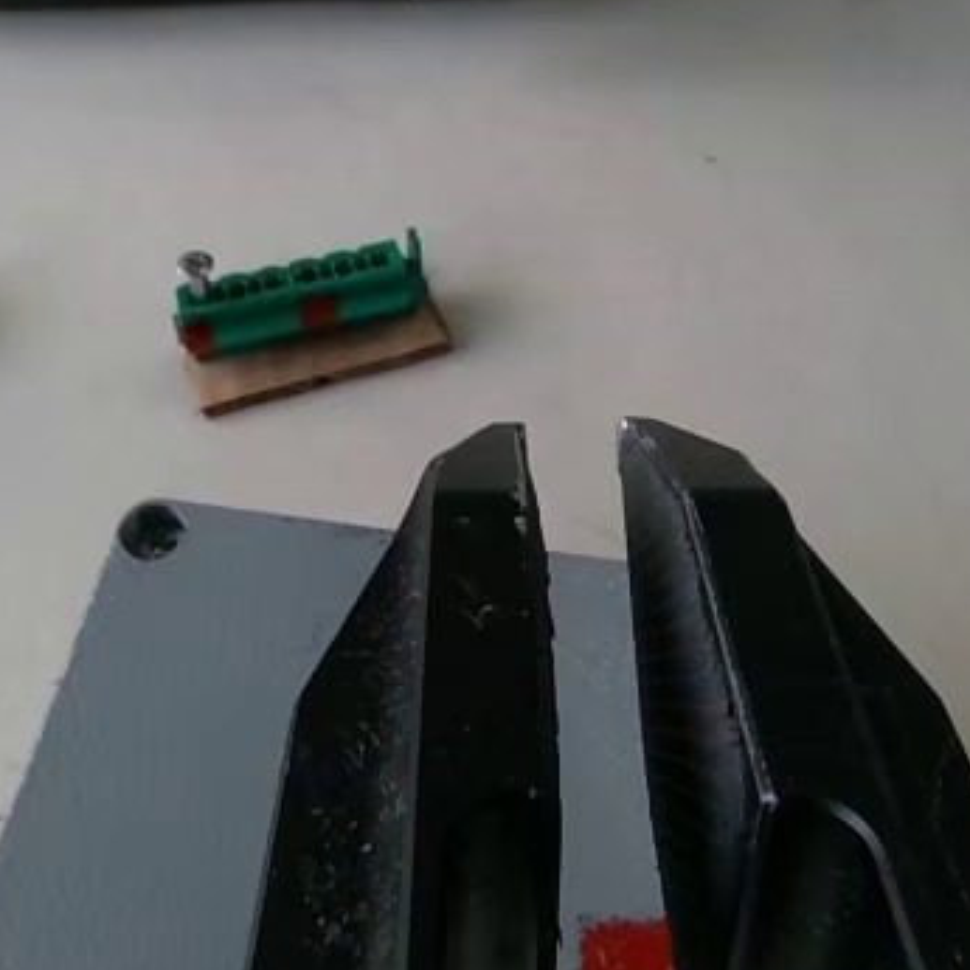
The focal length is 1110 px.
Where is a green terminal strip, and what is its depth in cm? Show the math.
Position in the image: (265, 307)
Edges: (175, 327), (419, 269)
Span in the image = sqrt((419 - 175)^2 + (327 - 269)^2) = 251 px
True span: about 4.7 cm
Distance from the camera = focal length * true span / span in the image = 1110 * 4.7 / 251 = 20.8 cm
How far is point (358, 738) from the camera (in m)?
0.06
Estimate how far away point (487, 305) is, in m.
0.23
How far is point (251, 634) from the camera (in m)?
0.13
